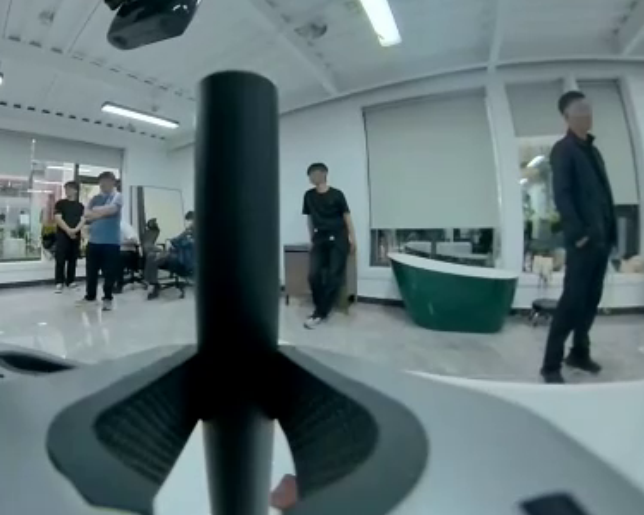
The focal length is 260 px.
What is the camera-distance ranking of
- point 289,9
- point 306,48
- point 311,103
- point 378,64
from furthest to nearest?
point 311,103, point 378,64, point 306,48, point 289,9

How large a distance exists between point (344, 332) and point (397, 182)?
187.6cm

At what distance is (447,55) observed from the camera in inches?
94.32

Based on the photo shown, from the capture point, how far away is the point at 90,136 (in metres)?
2.810

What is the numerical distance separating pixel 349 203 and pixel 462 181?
54.34 inches

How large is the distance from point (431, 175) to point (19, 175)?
19.287ft

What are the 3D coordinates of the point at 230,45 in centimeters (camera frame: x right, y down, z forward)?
(-79.0, -212.5, 193.5)

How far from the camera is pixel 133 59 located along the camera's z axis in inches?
66.93

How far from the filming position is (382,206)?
326.9 centimetres

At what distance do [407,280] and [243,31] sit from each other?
2838 millimetres

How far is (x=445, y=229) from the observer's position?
3.074 meters

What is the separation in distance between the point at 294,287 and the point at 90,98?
3.844 meters

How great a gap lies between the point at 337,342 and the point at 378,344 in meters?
0.347

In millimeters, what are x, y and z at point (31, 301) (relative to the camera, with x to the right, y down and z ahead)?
(-3346, 714, 1849)

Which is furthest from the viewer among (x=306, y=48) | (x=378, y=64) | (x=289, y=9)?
(x=378, y=64)

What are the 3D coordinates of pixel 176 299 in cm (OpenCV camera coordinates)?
(-181.1, 59.5, 292.8)

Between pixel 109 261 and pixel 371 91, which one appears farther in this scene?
pixel 371 91

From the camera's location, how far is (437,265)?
257.2 cm

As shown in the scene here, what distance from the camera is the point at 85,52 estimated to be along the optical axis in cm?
132.6

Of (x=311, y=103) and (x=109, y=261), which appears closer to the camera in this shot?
(x=109, y=261)

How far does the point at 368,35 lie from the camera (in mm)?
2071

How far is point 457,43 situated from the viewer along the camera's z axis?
2.212 meters
